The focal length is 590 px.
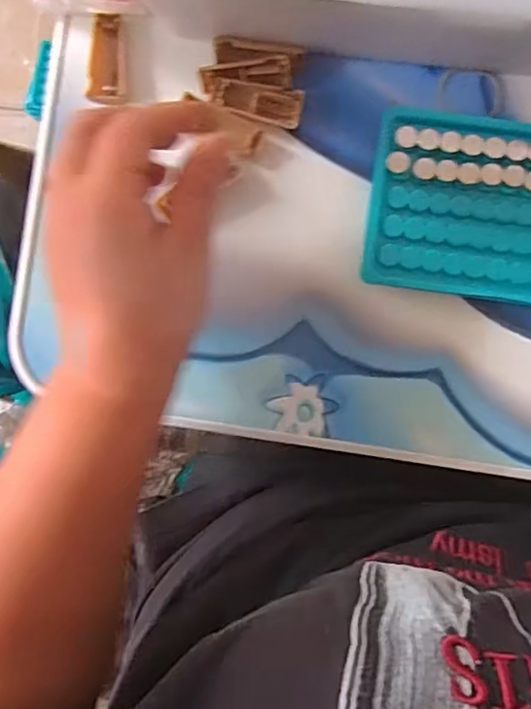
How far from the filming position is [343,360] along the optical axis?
325 mm

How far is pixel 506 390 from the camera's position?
1.020 ft

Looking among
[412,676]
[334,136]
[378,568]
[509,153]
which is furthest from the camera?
[334,136]

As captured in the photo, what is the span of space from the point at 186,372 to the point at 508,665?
0.204 m

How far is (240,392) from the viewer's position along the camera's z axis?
1.089ft

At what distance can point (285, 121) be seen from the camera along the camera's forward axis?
0.312 m

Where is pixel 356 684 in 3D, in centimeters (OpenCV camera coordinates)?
(2.9, 10.3, 19.5)

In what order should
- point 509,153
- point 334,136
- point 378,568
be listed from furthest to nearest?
point 334,136
point 509,153
point 378,568

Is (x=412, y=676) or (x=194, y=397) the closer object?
(x=412, y=676)

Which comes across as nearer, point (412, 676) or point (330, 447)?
point (412, 676)

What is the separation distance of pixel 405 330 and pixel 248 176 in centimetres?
12.1

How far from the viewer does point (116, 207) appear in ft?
0.761

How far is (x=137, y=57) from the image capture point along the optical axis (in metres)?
0.322

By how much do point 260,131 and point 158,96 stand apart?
2.52 inches

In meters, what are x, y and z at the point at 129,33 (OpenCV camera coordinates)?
(-0.077, -0.181, 0.320)

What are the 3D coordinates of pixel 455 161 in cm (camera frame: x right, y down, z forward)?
(10.0, -10.1, 29.6)

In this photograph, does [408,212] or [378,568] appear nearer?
[378,568]

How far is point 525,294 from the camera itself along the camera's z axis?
304 millimetres

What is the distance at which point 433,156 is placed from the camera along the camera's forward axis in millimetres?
297

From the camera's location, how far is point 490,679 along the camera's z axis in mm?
201

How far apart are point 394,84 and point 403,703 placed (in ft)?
0.940

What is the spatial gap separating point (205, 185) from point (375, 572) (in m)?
0.178

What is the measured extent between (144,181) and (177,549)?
26.5cm
